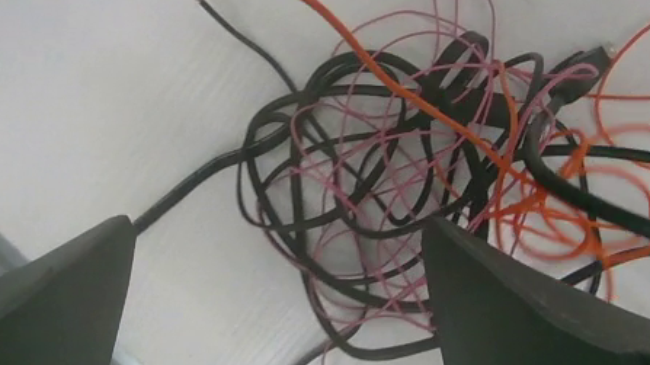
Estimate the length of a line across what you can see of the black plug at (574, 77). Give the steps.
True span ≈ 3.4 cm
Edge pixels: (550, 93), (609, 54)
Span in pixels = √((609 − 550)² + (93 − 54)²) = 71 px
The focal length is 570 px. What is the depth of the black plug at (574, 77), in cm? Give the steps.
Depth = focal length × true span ÷ span in pixels = 570 × 3.4 ÷ 71 = 27.3 cm
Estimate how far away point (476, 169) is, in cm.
26.5
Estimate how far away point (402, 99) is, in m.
0.28
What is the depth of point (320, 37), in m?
0.29
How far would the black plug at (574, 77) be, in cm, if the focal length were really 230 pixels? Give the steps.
Depth = focal length × true span ÷ span in pixels = 230 × 3.4 ÷ 71 = 11.0 cm
